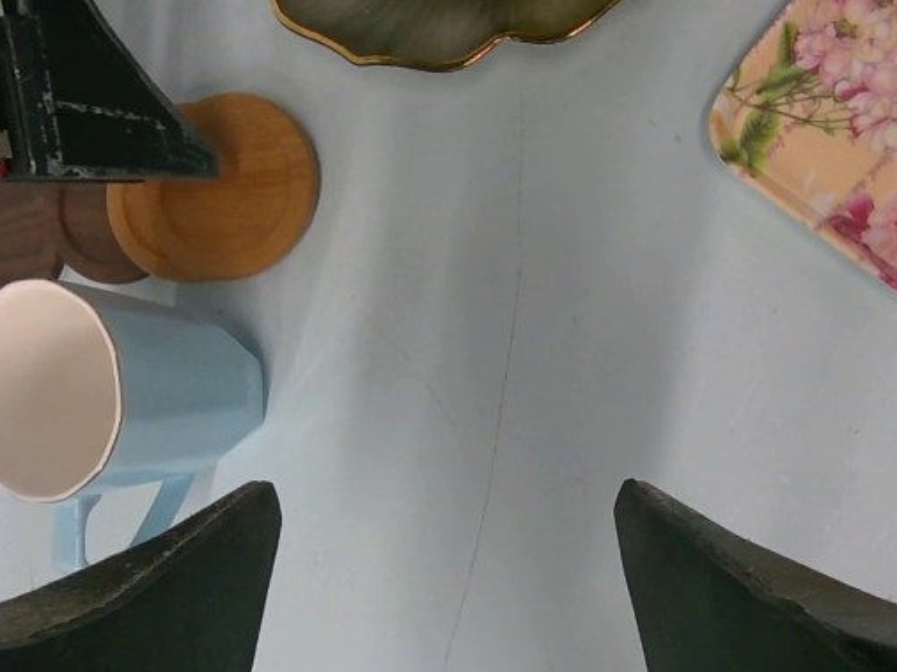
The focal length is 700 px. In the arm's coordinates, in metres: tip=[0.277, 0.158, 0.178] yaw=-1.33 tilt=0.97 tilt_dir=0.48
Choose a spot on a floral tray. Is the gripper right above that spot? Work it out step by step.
Floral tray: at (862, 114)
Spot straight below the gripper: (571, 471)
Gap right in the picture: about 0.114 m
Gap up in the picture: about 0.137 m
Picture right, in the arm's axes = (cos(yaw), sin(yaw)) = (cos(-1.33), sin(-1.33)) = (0.238, -0.971)
Picture up, in the arm's axes = (-sin(yaw), cos(yaw)) = (0.971, 0.238)
Move = gap right * picture right + gap up * picture up = 0.114 * (0.238, -0.971) + 0.137 * (0.971, 0.238) = (0.160, -0.078) m
New position = tip + move = (0.277, 0.158) + (0.160, -0.078) = (0.437, 0.080) m
Length of the move = sqrt(0.160^2 + (-0.078)^2) = 0.178 m
Lined up (within 0.02 m)? 0.178 >= 0.02, so no
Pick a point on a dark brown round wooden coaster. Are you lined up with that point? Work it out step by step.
Dark brown round wooden coaster: at (91, 250)
Spot straight below the gripper: (571, 471)
Gap right in the picture: about -0.252 m
Gap up in the picture: about 0.117 m
Picture right, in the arm's axes = (cos(yaw), sin(yaw)) = (cos(-1.33), sin(-1.33)) = (0.238, -0.971)
Picture up, in the arm's axes = (-sin(yaw), cos(yaw)) = (0.971, 0.238)
Move = gap right * picture right + gap up * picture up = -0.252 * (0.238, -0.971) + 0.117 * (0.971, 0.238) = (0.054, 0.273) m
New position = tip + move = (0.277, 0.158) + (0.054, 0.273) = (0.331, 0.431) m
Length of the move = sqrt(0.054^2 + 0.273^2) = 0.278 m
Lined up (within 0.02 m)? 0.278 >= 0.02, so no
